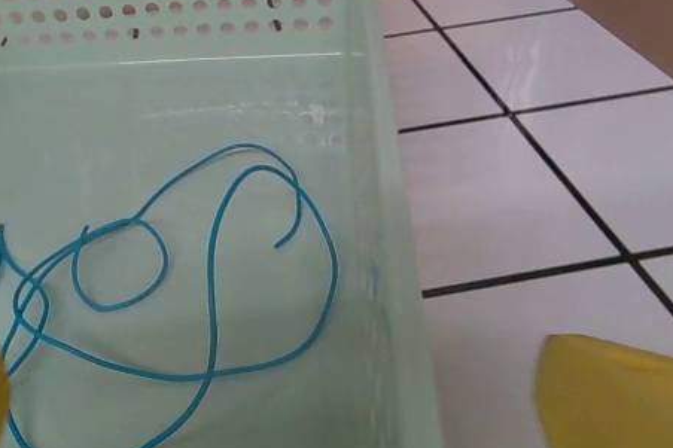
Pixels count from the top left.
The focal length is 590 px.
how far do the fingers have to go forward to get to the teal basket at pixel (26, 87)
A: 0.14 meters B: 0.27 meters
B
The teal basket, left or right of the fingertips, and how much?
A: right 0.15 meters B: left 0.15 meters
B
